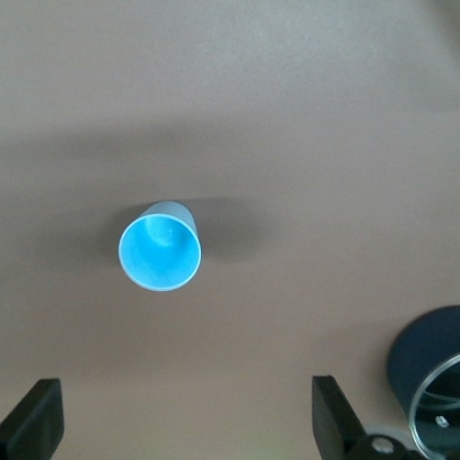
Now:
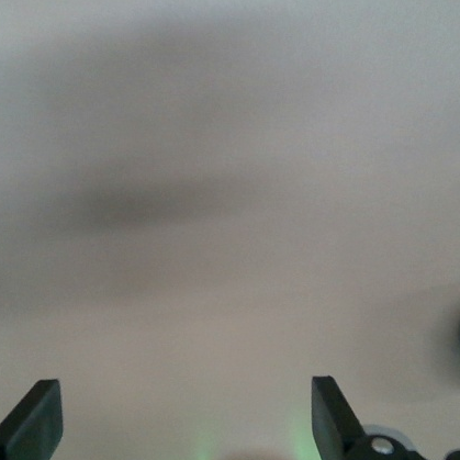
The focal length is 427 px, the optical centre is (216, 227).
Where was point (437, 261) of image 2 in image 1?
[366, 298]
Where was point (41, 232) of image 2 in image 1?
[38, 241]
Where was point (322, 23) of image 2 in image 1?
[282, 101]
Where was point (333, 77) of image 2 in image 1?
[288, 141]
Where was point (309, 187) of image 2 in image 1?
[265, 224]
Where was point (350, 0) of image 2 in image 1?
[303, 88]
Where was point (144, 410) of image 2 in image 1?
[101, 425]
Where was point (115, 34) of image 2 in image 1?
[128, 90]
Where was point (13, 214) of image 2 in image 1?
[17, 224]
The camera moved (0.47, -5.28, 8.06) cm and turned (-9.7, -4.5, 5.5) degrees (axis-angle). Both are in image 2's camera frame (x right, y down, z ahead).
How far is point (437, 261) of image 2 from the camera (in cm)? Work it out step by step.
Match in image 1: (366, 298)
Lens distortion: small
Corrected for the turn = (366, 298) rotated by (9.7, 4.5, -5.5) degrees = (406, 210)
Shift in y = 210 − 261 = -51 px
Pixels from centre = 210 − 227 = -17 px
Depth = (focal length × move down − pixels from centre × move ahead) / shift = (427 × (-5.28) − (-17) × 8.06) / (-51) = (-2254.56 − (-137.02)) / (-51) = -2117.54 / (-51) = 41.5 cm
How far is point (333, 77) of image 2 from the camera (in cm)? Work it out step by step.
Match in image 1: (288, 141)
Lens distortion: small
Corrected for the turn = (288, 141) rotated by (9.7, 4.5, -5.5) degrees = (315, 51)
Shift in y = 51 − 77 = -26 px
Pixels from centre = 51 − 227 = -176 px
Depth = (focal length × move down − pixels from centre × move ahead) / shift = (427 × (-5.28) − (-176) × 8.06) / (-26) = (-2254.56 − (-1418.56)) / (-26) = -836 / (-26) = 32.2 cm
